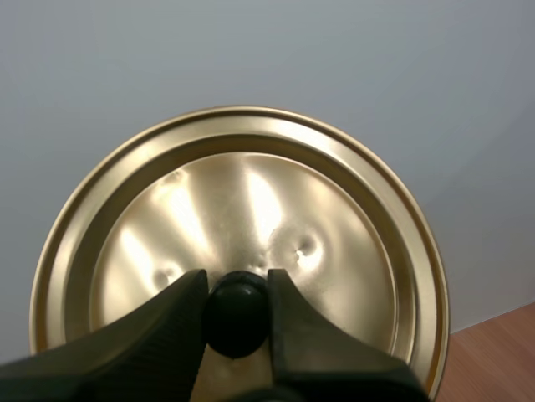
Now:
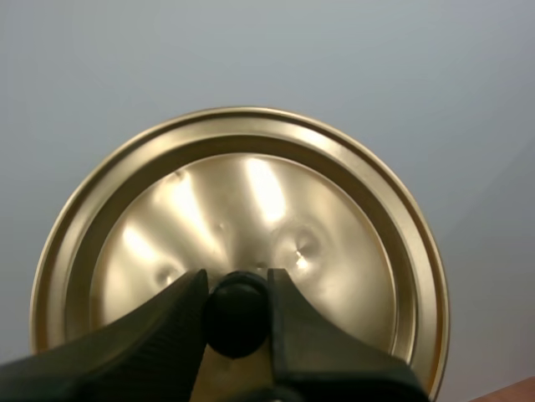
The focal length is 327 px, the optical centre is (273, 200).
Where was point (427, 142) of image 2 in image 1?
[479, 21]
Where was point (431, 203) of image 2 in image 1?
[472, 106]
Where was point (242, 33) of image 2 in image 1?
out of view
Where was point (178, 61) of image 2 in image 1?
out of view
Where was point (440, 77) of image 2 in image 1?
out of view
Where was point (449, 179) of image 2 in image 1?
[498, 74]
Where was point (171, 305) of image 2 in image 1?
on the gripper
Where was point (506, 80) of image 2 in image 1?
out of view
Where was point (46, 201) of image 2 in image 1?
out of view
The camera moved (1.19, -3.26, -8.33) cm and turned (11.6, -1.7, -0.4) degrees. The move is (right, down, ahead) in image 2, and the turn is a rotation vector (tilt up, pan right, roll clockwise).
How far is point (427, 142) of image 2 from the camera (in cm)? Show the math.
Same point in image 1: (479, 21)
Lens distortion: small
With the camera's turn undone = (479, 21) rotated by (-11.6, 1.7, 0.4) degrees = (476, 98)
Disparity in x = 476 - 427 = 49 px
Pixels from centre = 476 - 273 = 203 px
Depth = (focal length * move right - pixels from centre * move ahead) / disparity = (327 * 1.19 - 203 * (-8.33)) / 49 = (389.13 - (-1690.99)) / 49 = 2080.12 / 49 = 42.5 cm
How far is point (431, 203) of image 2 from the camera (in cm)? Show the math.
Same point in image 1: (472, 106)
Lens distortion: small
With the camera's turn undone = (472, 106) rotated by (-11.6, 1.7, 0.4) degrees = (478, 175)
Disparity in x = 478 - 431 = 47 px
Pixels from centre = 478 - 273 = 205 px
Depth = (focal length * move right - pixels from centre * move ahead) / disparity = (327 * 1.19 - 205 * (-8.33)) / 47 = (389.13 - (-1707.65)) / 47 = 2096.78 / 47 = 44.6 cm
